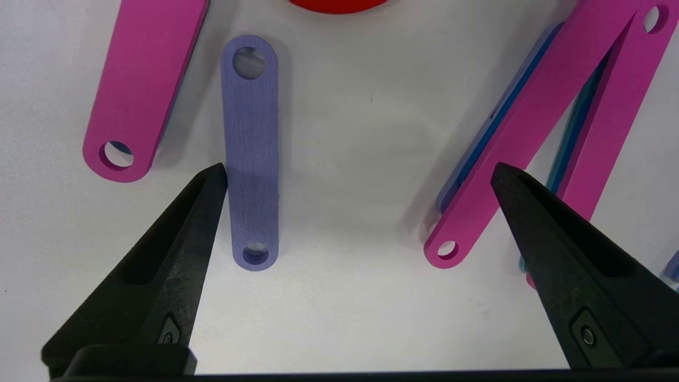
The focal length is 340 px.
Query: How far from the camera would you say the purple strip seen at (x=250, y=154) is? Report lengths in cm. A rough figure will do.
Result: 12
Query: the depth at the point at (x=651, y=228)? Report lengths in cm. A rough figure will do.
Result: 18
Query: the point at (x=180, y=327) or the point at (x=272, y=161) nearer to camera
Result: point at (x=180, y=327)
Query: Now determine: the point at (x=599, y=147) or the point at (x=555, y=291), which is farther from the camera?
Result: point at (x=599, y=147)
Query: Depth estimate for the point at (x=131, y=72), please. Report lengths in cm. A rough figure will do.
Result: 10
Query: How far away does the point at (x=510, y=172) sit from the point where this was shot? Report lengths in cm. A rough figure will do.
Result: 11
Query: I need the actual distance from the point at (x=272, y=161) to the point at (x=555, y=291), not the on-screen one. Report lengths in cm. A rough figure will do.
Result: 9
